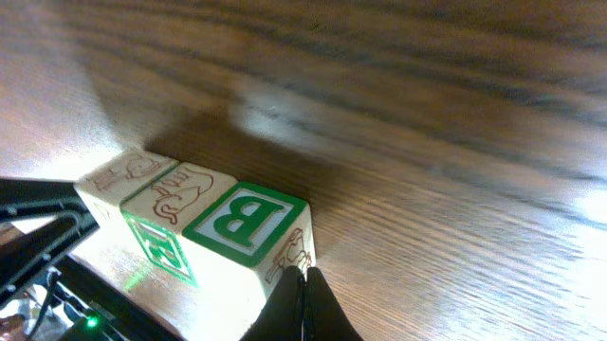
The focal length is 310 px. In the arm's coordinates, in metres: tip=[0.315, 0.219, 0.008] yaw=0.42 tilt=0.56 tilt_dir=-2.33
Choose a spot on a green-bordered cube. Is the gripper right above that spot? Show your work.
Green-bordered cube: at (165, 206)
Spot straight below the gripper: (326, 243)
Error right in the image ≈ -0.049 m
Error up in the image ≈ 0.013 m
Image right, in the arm's axes = (cos(yaw), sin(yaw)) = (cos(0.42), sin(0.42)) = (0.913, 0.408)
Image up, in the arm's axes = (-sin(yaw), cos(yaw)) = (-0.408, 0.913)
Move = error right * image right + error up * image up = -0.049 * (0.913, 0.408) + 0.013 * (-0.408, 0.913) = (-0.050, -0.008) m
New position = tip + move = (0.315, 0.219) + (-0.050, -0.008) = (0.265, 0.211) m
Length of the move = sqrt((-0.050)^2 + (-0.008)^2) = 0.051 m
Lined up (within 0.02 m)? 0.051 >= 0.02, so no
